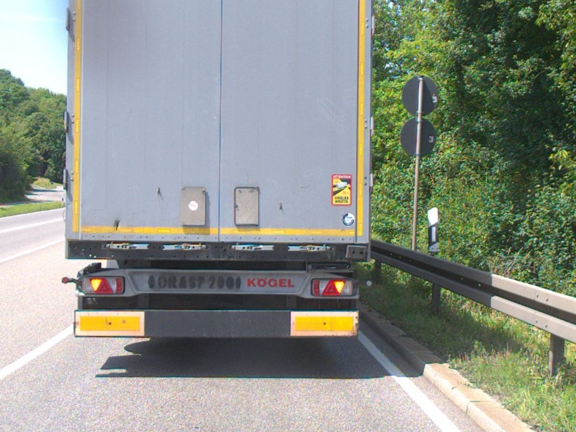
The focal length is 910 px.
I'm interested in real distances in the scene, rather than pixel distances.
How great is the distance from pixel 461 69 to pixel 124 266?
9.19 m

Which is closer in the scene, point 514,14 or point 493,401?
point 493,401

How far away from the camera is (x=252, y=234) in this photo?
7490mm

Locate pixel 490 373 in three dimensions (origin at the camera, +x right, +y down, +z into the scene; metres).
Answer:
(1.64, 1.21, 7.44)

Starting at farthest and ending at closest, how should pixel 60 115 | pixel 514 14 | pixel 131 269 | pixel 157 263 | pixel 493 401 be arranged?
1. pixel 514 14
2. pixel 131 269
3. pixel 157 263
4. pixel 60 115
5. pixel 493 401

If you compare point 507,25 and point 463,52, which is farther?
point 463,52

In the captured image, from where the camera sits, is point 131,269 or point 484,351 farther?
point 131,269

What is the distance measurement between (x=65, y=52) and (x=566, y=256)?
29.2 feet

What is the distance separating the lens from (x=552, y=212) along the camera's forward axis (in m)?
14.3

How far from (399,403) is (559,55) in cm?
895

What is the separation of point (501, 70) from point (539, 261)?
2.96 m

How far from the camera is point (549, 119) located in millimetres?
14849

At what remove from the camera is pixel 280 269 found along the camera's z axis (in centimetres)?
924

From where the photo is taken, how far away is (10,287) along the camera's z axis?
48.1 feet

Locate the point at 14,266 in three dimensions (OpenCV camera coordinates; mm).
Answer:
(-5611, 990, 18581)

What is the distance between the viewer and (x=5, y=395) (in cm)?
690

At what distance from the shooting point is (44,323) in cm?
1066

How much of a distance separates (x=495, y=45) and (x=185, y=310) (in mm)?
8329

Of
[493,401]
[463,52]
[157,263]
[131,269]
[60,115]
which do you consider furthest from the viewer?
[463,52]

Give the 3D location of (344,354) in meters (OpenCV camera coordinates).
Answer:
(0.49, 1.15, 7.95)

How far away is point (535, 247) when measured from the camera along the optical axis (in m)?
15.2

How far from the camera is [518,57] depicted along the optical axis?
47.1ft

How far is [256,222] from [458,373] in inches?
81.5
